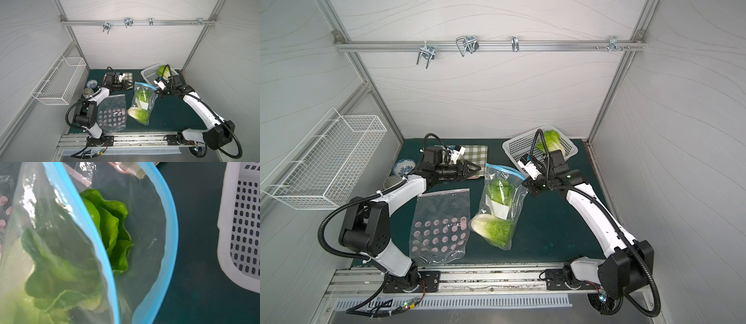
(1) Is the surface at (259, 290) in front of the surface at (258, 274), as seen from the camera?
A. No B. Yes
Solution: B.
(2) The surface at (258, 274) is how far from the surface at (190, 248)?
A. 55 mm B. 223 mm C. 450 mm D. 111 mm
Solution: D.
(3) What's the range from the camera to the surface at (164, 318)?
A. 293 mm B. 133 mm C. 198 mm D. 435 mm
Solution: A.
(4) I want to know how far the surface at (192, 215) is from the camera.
A. 1958 mm B. 622 mm C. 350 mm D. 1103 mm
Solution: C.
